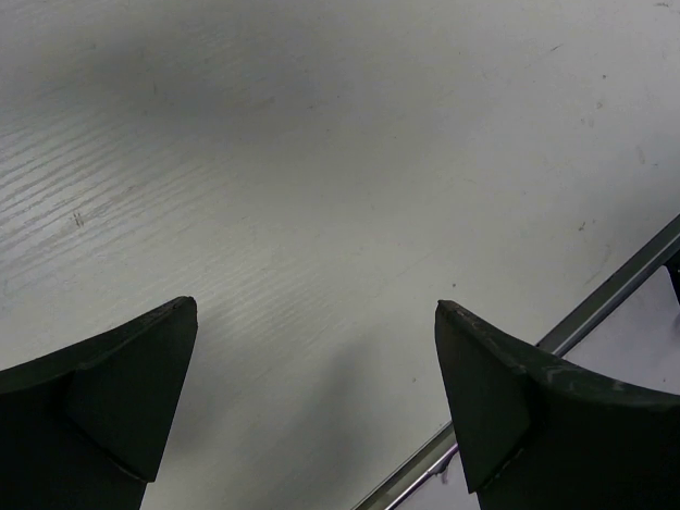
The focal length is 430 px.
What is the depth value of pixel (5, 134)? Measure in centimetres. Use a full sentence.
Answer: Pixel (5, 134) is at a depth of 17.5 centimeters.
Could you tell me how far apart pixel (585, 32) and pixel (412, 426) really are? Measure in centimetres. Use a full sentence.
Answer: The 3D distance between pixel (585, 32) and pixel (412, 426) comes to 28.6 centimeters.
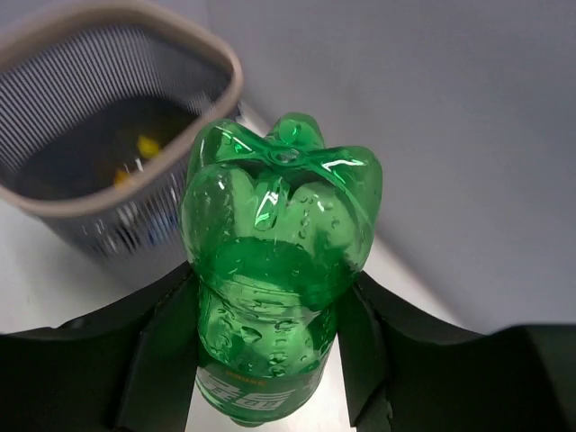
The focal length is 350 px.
What is the depth value of pixel (375, 22)? Measure in centimetres. Use a full sentence.
Answer: Pixel (375, 22) is at a depth of 40.7 centimeters.
Could you tell me how far apart pixel (21, 315) and pixel (146, 332) really are? Measure in centimetres. Use a full sentence.
Answer: The 3D distance between pixel (21, 315) and pixel (146, 332) comes to 58.3 centimeters.
